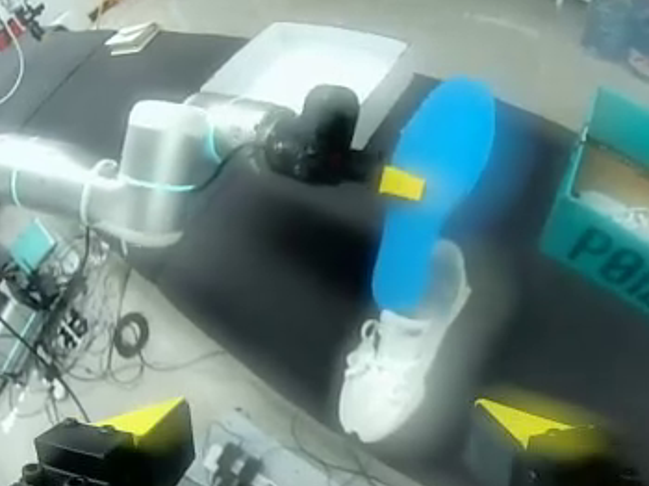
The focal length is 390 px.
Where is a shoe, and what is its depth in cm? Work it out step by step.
Pixel: (382, 390)
Endpoints: (359, 437), (446, 242)
Size in the image = sqrt((446 - 359)^2 + (437 - 242)^2) = 214 px
Real size: about 27.9 cm
Distance = focal length * real size / size in the image = 390 * 27.9 / 214 = 50.8 cm
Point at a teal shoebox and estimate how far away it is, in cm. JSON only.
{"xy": [642, 143], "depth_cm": 54.3}
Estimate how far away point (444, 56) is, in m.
1.96
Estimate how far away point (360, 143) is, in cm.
72.4
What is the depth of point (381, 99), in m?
0.71
